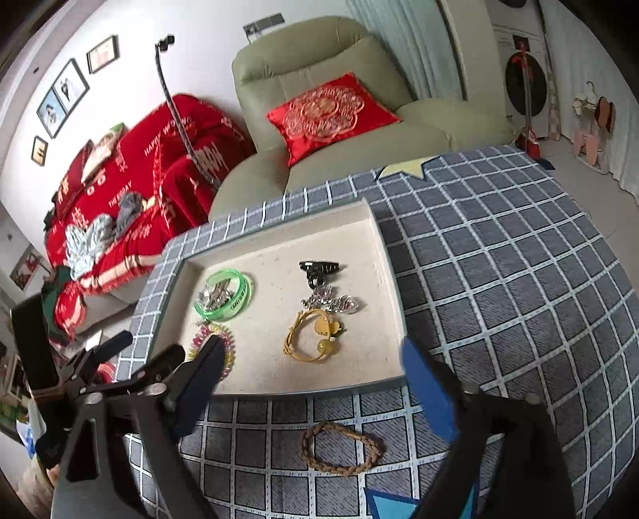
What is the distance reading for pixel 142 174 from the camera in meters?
1.238

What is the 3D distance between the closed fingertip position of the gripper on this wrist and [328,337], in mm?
87

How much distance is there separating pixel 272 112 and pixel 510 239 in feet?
3.332

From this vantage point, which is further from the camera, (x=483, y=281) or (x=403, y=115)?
(x=403, y=115)

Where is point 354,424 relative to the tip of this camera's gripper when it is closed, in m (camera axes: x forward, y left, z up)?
(0.035, -0.032, -0.082)

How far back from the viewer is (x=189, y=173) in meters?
0.780

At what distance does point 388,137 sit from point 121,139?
1.719 metres

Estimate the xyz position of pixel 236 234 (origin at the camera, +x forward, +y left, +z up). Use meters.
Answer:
(0.412, 0.133, 0.067)

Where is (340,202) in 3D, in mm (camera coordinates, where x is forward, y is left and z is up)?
(291, -34, 86)

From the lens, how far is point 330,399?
185mm

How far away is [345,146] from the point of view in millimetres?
678

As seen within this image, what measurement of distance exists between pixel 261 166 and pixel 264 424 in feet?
2.546

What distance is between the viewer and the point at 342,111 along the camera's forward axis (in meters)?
0.721

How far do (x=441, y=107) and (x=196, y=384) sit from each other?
0.959 m

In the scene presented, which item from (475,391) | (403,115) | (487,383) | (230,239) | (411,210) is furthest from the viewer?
(403,115)

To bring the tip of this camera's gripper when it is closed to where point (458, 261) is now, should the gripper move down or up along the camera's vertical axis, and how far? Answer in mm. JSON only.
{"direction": "up", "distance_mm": 48}

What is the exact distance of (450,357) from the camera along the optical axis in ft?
0.551

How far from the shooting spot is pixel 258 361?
228 mm

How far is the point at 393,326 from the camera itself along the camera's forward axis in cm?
20.4

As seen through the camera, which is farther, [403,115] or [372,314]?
[403,115]

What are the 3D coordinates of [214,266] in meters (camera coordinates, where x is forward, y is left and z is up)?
(0.362, 0.153, 0.010)

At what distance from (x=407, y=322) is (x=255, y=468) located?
0.190 m

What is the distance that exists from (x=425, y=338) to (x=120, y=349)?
30.7cm

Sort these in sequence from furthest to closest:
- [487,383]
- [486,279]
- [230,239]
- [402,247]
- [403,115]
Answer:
[403,115]
[230,239]
[402,247]
[486,279]
[487,383]

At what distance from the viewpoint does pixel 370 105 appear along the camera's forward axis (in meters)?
0.715

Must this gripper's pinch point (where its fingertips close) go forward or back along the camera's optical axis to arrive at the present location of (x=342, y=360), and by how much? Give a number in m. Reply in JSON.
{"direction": "forward", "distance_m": 0.073}

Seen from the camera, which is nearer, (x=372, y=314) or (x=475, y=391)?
(x=475, y=391)
